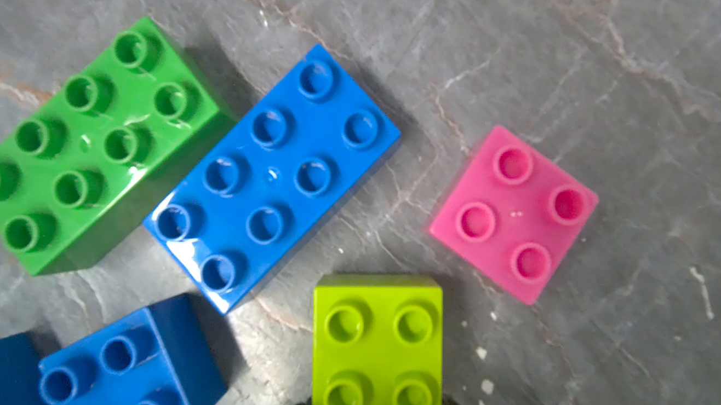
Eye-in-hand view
true width of the pink square brick seen at x=514, y=213:
3.2 cm
